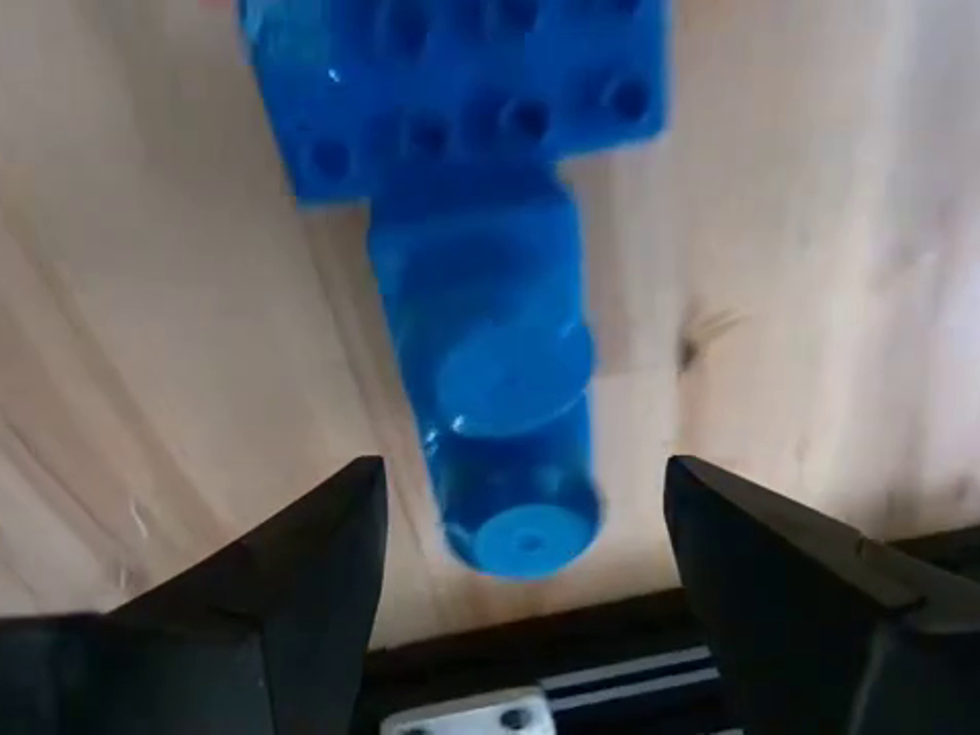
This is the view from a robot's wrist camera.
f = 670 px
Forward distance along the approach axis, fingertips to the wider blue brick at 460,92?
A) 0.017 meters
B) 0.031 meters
A)
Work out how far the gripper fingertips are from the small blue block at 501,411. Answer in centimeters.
1.7 centimeters
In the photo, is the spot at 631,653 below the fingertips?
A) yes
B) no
A)
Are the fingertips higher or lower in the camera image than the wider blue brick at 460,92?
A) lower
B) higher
A)
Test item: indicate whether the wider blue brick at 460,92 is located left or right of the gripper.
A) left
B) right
A)
